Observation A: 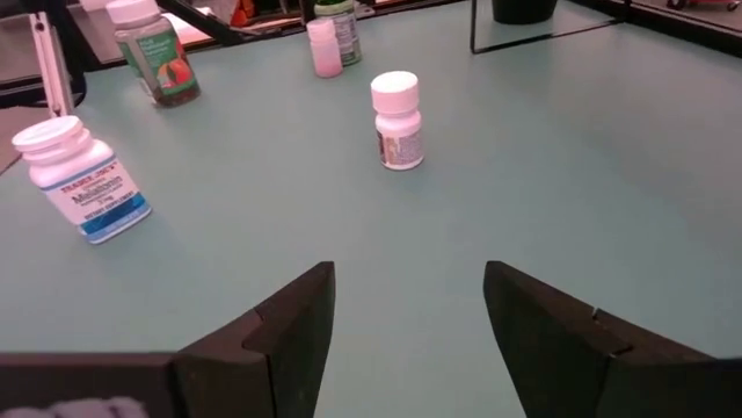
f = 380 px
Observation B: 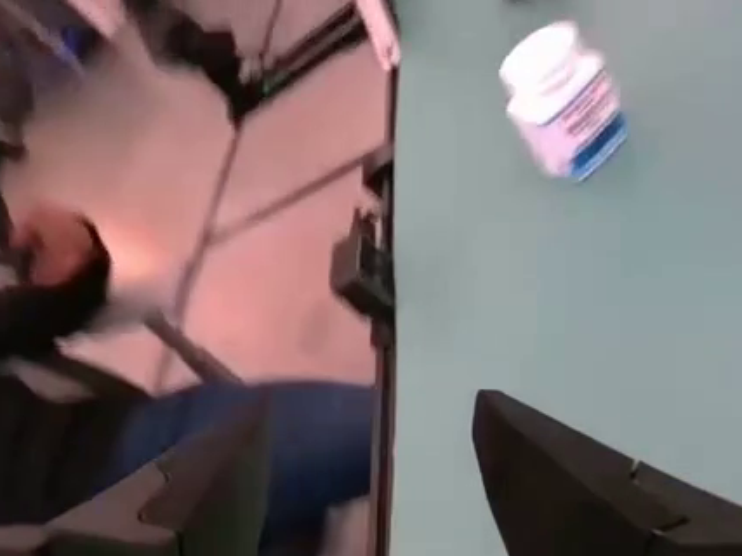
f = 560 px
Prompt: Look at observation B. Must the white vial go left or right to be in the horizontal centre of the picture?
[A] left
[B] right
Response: [A] left

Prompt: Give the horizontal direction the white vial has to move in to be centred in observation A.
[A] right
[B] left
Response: [A] right

